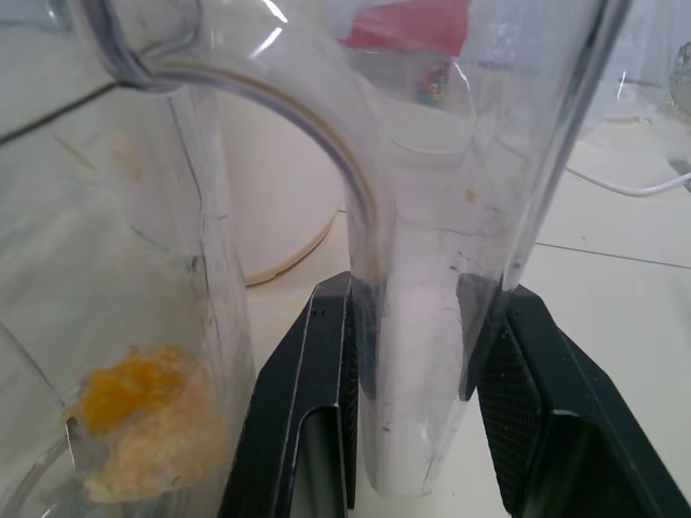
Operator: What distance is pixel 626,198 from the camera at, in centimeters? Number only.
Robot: 32.8
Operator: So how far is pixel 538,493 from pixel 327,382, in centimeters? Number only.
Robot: 3.6
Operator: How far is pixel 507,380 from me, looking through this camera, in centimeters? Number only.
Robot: 6.8
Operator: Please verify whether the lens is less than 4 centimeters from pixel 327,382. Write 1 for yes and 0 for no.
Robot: 0
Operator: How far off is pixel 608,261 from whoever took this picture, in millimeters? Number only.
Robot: 266
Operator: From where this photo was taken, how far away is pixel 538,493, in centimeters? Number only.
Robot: 6.4
